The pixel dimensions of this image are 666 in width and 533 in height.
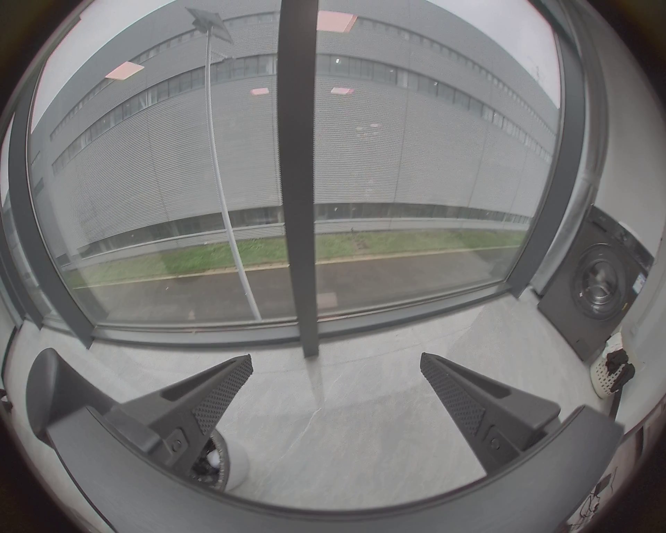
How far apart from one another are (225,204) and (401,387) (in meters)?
0.885

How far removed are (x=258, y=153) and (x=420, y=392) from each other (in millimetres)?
968

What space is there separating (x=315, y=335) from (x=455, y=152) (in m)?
0.794

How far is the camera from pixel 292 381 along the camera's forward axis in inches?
24.28

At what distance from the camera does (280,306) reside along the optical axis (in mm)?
742

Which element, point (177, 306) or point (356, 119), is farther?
point (177, 306)

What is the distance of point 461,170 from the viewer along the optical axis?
0.501 metres

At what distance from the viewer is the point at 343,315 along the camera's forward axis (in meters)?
0.816

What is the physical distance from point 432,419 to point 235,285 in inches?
35.45

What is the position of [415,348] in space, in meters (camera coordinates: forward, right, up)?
(0.730, 0.374, -0.366)

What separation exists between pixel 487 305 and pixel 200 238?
153.4cm

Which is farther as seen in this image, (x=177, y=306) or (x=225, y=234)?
(x=177, y=306)

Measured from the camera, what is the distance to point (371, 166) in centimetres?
45.9

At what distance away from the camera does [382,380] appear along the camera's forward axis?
0.623 m

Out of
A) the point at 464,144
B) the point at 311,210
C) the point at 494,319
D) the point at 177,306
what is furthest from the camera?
the point at 494,319

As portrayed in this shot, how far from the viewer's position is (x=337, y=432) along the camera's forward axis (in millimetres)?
474

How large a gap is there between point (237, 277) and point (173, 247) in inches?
10.16

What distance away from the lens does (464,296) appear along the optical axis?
926mm

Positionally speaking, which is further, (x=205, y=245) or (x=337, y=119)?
(x=205, y=245)

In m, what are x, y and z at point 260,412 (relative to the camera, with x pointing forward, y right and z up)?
(0.508, -0.254, -0.511)

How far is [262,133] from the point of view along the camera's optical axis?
38.1cm

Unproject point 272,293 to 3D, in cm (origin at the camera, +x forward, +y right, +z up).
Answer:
(69.4, -23.8, -10.3)

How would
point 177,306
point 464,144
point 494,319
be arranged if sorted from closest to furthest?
1. point 464,144
2. point 177,306
3. point 494,319
